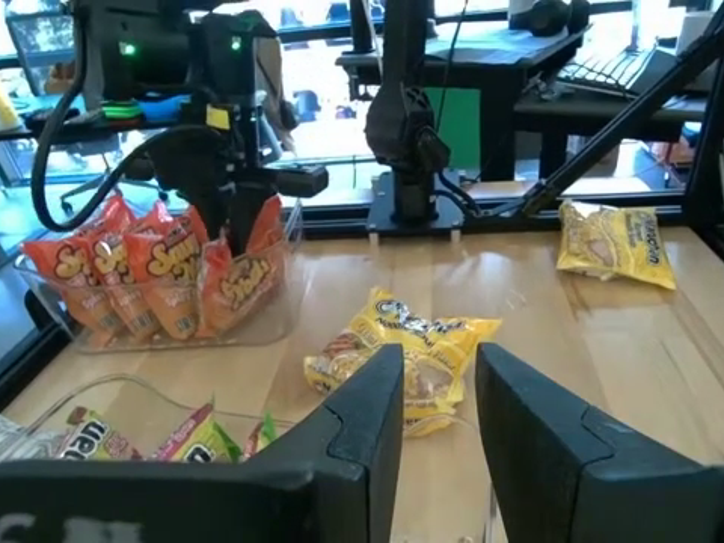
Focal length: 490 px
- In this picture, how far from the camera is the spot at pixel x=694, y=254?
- 21.5 in
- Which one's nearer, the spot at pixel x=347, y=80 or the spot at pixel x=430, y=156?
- the spot at pixel x=430, y=156
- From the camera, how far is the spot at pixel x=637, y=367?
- 15.9 in
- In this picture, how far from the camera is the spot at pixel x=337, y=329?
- 19.7 in
